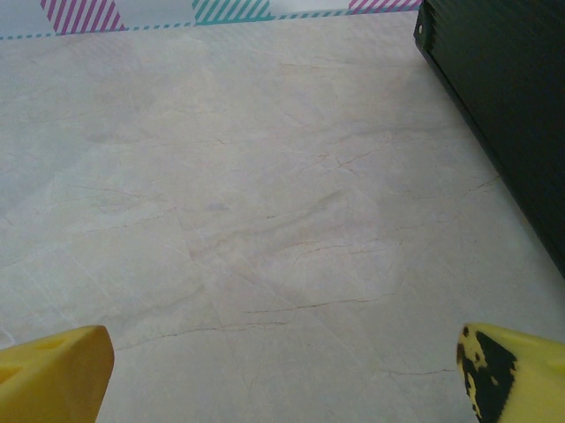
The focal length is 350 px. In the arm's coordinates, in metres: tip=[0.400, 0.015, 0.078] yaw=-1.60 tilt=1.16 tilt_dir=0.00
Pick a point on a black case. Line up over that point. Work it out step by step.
Black case: at (495, 52)
Going straight down, the gripper lands at: (294, 399)
Offset right in the picture ≈ 0.113 m
Offset up in the picture ≈ 0.147 m
Picture right, in the arm's axes = (cos(yaw), sin(yaw)) = (cos(-1.60), sin(-1.60)) = (-0.029, -1.000)
Picture up, in the arm's axes = (-sin(yaw), cos(yaw)) = (1.000, -0.029)
Move = offset right × picture right + offset up × picture up = 0.113 × (-0.029, -1.000) + 0.147 × (1.000, -0.029) = (0.144, -0.117) m
Goal = tip + move = (0.400, 0.015) + (0.144, -0.117) = (0.544, -0.102) m
Distance to move = √(0.144² + (-0.117)²) = 0.186 m
Lined up before moving (within 0.02 m)? 0.186 ≥ 0.02, so no
